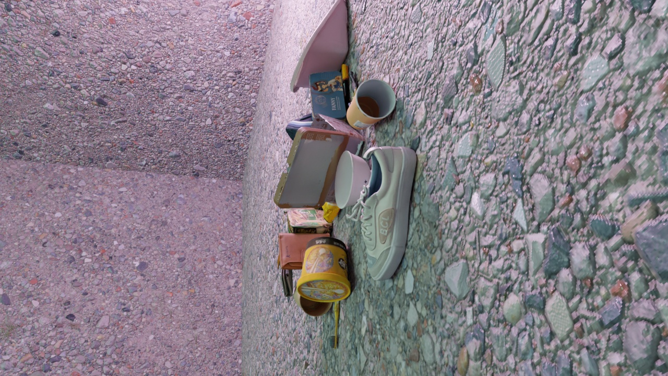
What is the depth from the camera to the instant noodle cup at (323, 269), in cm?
107.8
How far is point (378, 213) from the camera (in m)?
0.78
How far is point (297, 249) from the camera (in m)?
1.16
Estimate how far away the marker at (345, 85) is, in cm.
121.5
